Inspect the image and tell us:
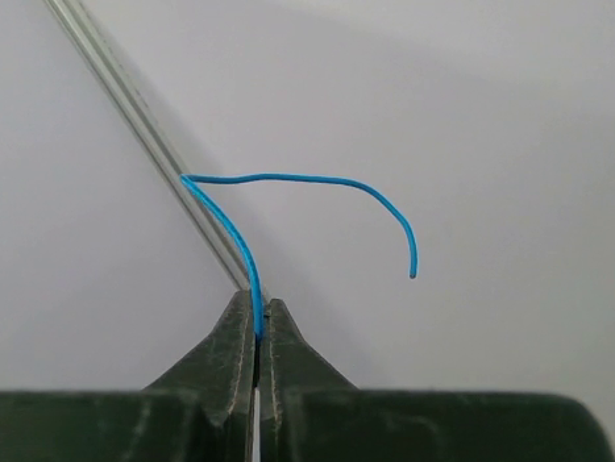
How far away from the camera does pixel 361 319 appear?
67.8 cm

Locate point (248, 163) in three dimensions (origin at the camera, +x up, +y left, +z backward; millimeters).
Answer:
(83, 74, -638)

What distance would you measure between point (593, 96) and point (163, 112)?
0.522 m

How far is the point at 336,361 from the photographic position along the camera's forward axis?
2.609ft

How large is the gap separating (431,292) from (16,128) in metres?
0.543

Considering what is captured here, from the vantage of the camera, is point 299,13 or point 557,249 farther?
point 299,13

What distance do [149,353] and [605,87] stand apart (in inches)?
24.03

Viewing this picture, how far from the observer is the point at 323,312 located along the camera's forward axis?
731 mm

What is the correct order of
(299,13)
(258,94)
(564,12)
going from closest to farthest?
(564,12) → (299,13) → (258,94)

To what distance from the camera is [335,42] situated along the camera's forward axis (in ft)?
1.488

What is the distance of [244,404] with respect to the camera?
0.076 m

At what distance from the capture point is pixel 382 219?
0.541 m

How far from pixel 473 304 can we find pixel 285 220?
25.0 cm

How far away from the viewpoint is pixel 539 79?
1.188ft

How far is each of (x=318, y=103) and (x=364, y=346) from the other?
14.15 inches

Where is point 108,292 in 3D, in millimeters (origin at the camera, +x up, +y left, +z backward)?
(-84, 271, -681)

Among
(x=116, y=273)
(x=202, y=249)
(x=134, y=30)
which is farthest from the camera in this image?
(x=202, y=249)

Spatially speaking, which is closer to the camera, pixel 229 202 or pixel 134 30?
pixel 134 30

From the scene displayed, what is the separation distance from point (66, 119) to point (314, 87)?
36.7 centimetres

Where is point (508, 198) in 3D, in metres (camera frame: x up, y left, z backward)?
(0.026, -0.162, -0.429)

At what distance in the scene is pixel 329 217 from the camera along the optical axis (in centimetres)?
59.8

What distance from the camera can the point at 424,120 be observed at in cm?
44.0

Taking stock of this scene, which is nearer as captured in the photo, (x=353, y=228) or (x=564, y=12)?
(x=564, y=12)
